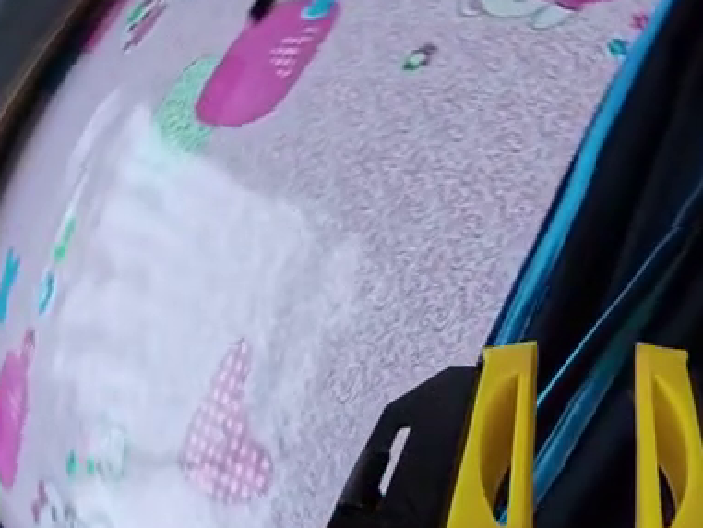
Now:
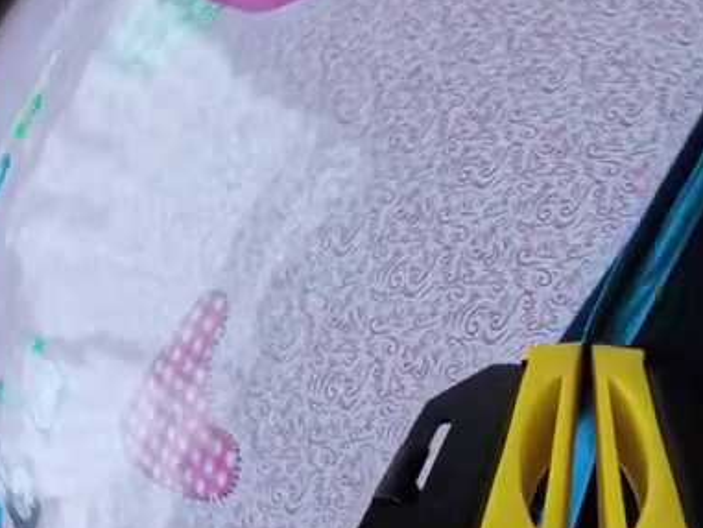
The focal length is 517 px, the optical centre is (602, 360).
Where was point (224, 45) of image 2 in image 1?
[218, 156]
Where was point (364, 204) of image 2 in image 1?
[339, 252]
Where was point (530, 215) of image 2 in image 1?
[455, 232]
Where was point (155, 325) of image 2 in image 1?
[196, 375]
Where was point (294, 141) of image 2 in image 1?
[282, 217]
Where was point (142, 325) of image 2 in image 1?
[186, 378]
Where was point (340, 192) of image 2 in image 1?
[321, 248]
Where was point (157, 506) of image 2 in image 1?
[208, 517]
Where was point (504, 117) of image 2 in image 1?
[429, 167]
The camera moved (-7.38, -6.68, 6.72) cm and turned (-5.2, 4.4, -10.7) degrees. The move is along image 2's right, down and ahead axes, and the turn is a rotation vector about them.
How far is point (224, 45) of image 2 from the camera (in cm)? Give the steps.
Match in image 1: (218, 156)
Lens distortion: too large to triangulate
Estimated depth ≈ 31.0 cm
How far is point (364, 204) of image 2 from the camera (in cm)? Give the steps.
Match in image 1: (339, 252)
Lens distortion: too large to triangulate
Estimated depth ≈ 29.0 cm
